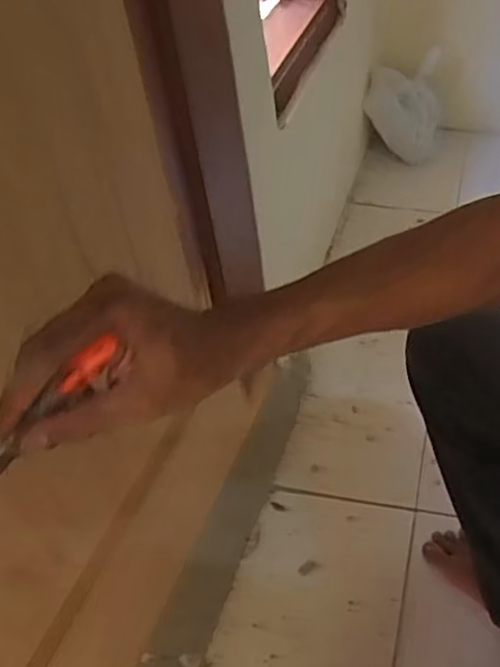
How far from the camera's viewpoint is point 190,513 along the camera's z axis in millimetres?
846

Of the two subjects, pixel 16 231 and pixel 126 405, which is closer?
pixel 126 405

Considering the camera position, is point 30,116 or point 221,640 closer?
point 30,116

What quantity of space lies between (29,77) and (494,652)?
0.821 metres

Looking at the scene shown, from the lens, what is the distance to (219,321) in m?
0.389

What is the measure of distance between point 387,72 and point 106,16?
3.651 feet

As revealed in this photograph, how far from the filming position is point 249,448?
3.439 feet

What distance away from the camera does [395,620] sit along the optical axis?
2.771 ft

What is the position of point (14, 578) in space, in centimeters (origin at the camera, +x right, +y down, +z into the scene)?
(-19.1, 20.6, 57.4)

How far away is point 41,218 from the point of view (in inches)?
20.66

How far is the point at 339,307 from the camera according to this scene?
39.8 centimetres

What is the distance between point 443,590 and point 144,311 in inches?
27.79

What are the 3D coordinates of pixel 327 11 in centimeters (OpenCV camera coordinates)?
(13.3, -52.6, 107.7)

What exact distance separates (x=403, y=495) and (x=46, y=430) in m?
0.743

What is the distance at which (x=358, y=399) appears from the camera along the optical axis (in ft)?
3.604

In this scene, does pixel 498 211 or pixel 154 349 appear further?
pixel 498 211

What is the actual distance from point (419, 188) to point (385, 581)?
0.982 meters

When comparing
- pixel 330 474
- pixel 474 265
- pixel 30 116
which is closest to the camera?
pixel 474 265

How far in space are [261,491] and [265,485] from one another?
0.013m

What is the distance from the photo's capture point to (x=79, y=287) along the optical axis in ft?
1.836

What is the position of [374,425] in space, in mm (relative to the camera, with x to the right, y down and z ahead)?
(213, 158, 1064)

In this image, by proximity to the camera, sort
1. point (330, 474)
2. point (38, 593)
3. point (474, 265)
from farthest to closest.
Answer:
point (330, 474) > point (38, 593) > point (474, 265)

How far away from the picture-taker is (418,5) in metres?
1.305
